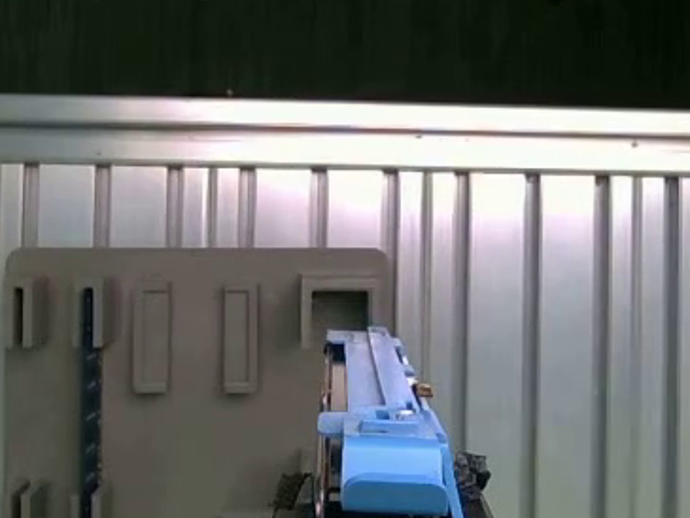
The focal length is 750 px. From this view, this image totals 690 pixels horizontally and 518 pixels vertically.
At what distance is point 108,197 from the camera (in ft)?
1.335

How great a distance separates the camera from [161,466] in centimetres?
40.6

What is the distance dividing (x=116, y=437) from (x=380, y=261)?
169 millimetres

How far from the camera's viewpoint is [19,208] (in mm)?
404

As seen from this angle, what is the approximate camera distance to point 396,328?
0.416 m

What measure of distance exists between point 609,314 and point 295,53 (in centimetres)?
88.7

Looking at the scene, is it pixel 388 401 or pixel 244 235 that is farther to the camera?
pixel 244 235

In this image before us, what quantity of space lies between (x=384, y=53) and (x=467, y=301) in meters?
0.864

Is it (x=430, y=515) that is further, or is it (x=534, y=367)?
(x=534, y=367)

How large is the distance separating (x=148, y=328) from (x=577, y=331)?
0.768 feet

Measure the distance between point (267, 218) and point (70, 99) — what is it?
0.127m

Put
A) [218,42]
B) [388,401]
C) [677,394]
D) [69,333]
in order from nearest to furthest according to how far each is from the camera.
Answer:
1. [388,401]
2. [69,333]
3. [677,394]
4. [218,42]

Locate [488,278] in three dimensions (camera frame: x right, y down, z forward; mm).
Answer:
(79, 10, 419)

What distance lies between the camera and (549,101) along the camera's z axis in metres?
1.224

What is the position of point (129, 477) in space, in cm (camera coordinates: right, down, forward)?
(-11.5, 11.6, 40.6)

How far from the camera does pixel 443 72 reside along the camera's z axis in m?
1.211

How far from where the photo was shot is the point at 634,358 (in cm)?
42.4

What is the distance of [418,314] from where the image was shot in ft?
1.372

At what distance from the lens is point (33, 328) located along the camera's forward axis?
381 mm

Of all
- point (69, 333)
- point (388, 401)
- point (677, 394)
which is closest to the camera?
point (388, 401)

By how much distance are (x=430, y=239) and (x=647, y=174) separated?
129 mm

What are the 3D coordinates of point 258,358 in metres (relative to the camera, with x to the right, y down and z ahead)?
(-0.046, 0.052, 0.404)

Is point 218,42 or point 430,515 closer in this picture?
point 430,515
